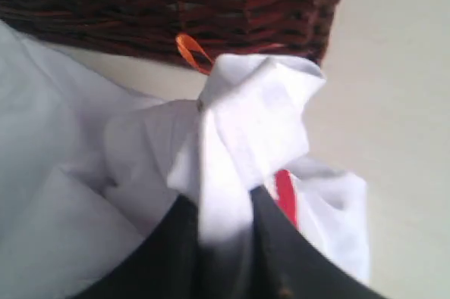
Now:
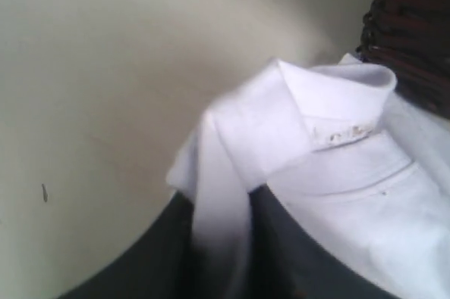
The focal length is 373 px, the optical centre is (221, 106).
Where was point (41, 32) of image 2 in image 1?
out of view
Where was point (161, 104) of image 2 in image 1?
out of view
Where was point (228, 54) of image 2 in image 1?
out of view
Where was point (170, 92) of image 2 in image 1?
out of view
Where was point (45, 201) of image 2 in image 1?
out of view
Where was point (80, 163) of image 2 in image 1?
out of view
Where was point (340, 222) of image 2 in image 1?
out of view
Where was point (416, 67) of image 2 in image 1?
[8, 5]
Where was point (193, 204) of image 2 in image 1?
on the gripper
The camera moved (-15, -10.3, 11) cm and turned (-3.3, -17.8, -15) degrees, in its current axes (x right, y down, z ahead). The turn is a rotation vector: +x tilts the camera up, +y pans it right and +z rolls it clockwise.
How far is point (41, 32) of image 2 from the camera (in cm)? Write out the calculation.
Same point in image 1: out of view, so can't triangulate
Estimated depth ~ 33.1 cm
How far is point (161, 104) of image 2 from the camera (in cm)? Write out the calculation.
Same point in image 1: out of view, so can't triangulate
Estimated depth ~ 26.4 cm
